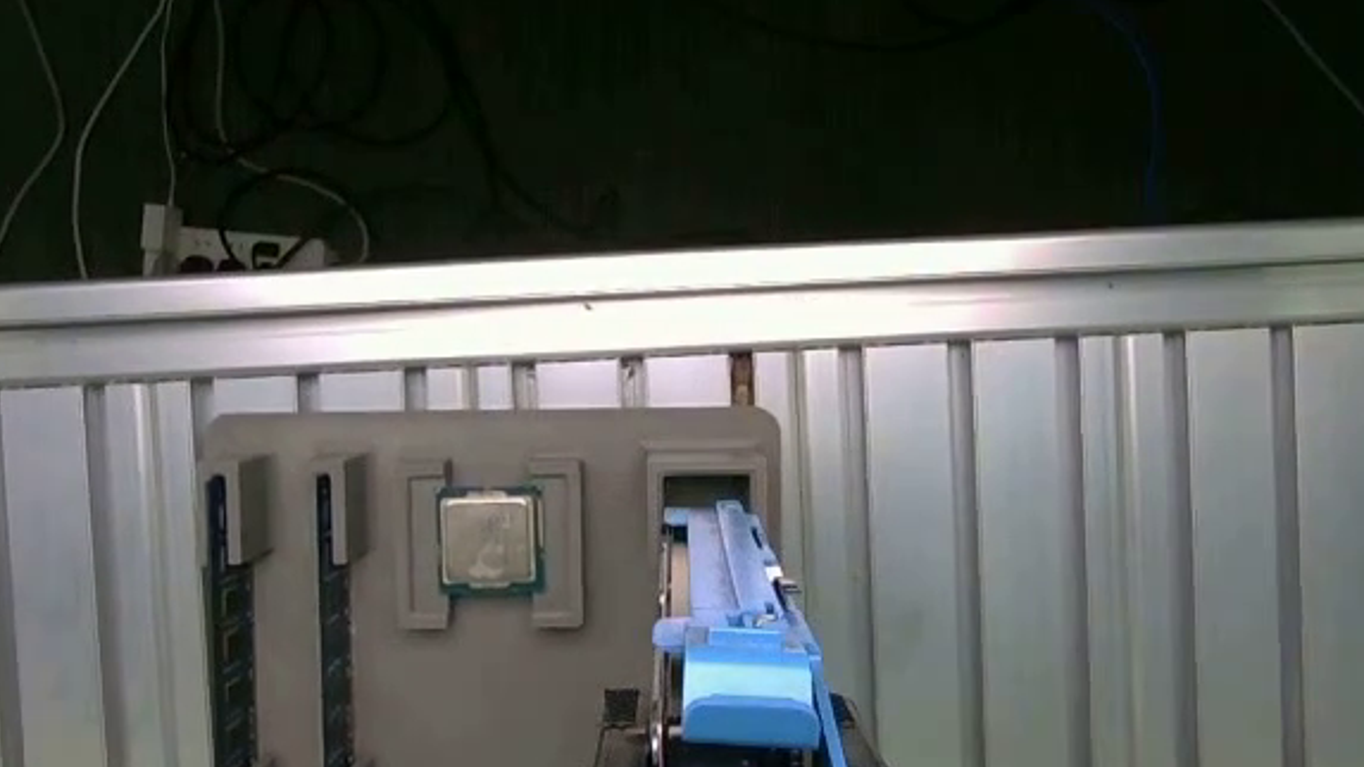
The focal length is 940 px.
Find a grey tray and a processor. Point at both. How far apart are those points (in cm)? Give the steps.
Grey tray: at (508, 741), depth ≈ 34.1 cm
Processor: at (486, 544), depth ≈ 32.6 cm
Difference in the image plane ≈ 7.5 cm
Depth difference = 34.1 − 32.6 = 1.5 cm
Distance = √(difference in the image plane² + depth difference²) = √(7.5² + 1.5²) = 7.6 cm
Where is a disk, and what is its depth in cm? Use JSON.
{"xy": [741, 680], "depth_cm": 13.3}
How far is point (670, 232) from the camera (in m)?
1.18
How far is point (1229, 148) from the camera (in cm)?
118.8
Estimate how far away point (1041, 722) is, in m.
0.35
